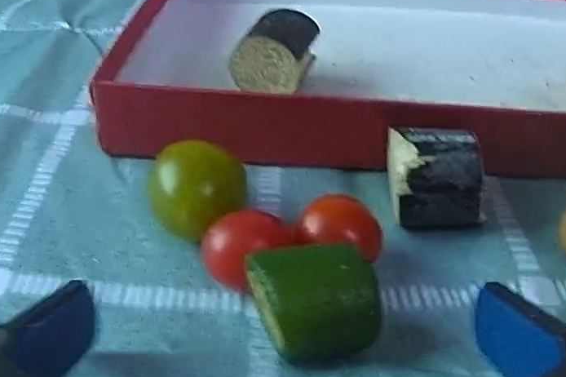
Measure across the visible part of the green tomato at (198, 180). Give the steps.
Physical size ≈ 3.2 cm
Opposite edges: (154, 215), (232, 155)
Size in the image = sqrt((232 - 154)^2 + (215 - 155)^2) = 98 px
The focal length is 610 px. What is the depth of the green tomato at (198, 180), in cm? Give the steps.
Depth = focal length * physical size / size in the image = 610 * 3.2 / 98 = 19.9 cm
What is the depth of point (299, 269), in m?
0.155
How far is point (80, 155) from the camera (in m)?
0.243
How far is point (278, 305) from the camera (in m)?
0.146
